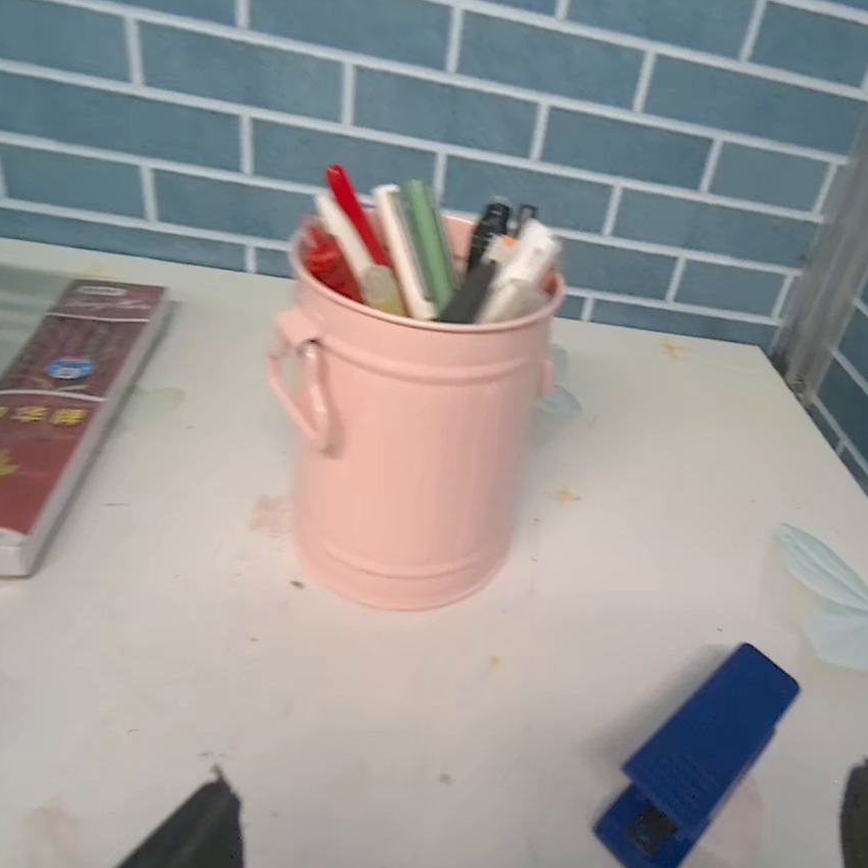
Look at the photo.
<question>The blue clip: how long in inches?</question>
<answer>Approx. 3.3 inches</answer>
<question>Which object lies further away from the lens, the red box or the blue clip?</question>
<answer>The red box</answer>
